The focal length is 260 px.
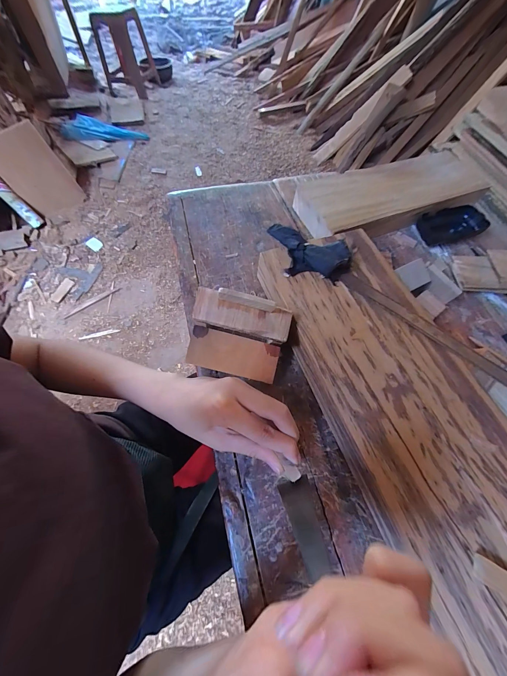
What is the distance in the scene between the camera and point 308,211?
0.372 metres

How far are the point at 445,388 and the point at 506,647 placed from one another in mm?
176

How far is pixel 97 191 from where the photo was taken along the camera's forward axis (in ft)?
5.073

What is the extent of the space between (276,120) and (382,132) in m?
0.902

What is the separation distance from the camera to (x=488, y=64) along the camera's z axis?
1517 millimetres

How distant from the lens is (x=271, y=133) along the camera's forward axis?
207.3 cm

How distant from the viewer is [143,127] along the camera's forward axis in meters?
1.825

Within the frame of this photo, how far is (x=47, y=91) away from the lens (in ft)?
6.131

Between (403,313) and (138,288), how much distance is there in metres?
1.350

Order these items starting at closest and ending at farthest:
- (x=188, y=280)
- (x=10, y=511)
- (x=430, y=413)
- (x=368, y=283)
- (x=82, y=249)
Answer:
(x=10, y=511)
(x=430, y=413)
(x=368, y=283)
(x=188, y=280)
(x=82, y=249)

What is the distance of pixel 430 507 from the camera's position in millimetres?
205

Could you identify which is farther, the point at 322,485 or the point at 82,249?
the point at 82,249

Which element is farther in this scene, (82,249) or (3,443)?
(82,249)

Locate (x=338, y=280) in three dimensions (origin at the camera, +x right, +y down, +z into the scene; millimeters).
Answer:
(96, -65, 295)

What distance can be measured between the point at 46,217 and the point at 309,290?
5.792 feet

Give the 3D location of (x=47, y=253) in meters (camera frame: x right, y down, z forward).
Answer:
(-1.079, -0.443, 1.366)

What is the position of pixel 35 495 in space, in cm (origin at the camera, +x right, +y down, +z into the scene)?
(-15.5, 11.2, 18.5)

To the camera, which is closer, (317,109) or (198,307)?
(198,307)

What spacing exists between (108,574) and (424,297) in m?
0.440

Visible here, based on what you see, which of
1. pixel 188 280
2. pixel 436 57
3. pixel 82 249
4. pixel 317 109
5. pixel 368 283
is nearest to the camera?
pixel 368 283

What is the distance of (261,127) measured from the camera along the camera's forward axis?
6.903 ft

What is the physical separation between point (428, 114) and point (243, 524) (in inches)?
95.89

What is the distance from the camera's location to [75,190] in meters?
1.487
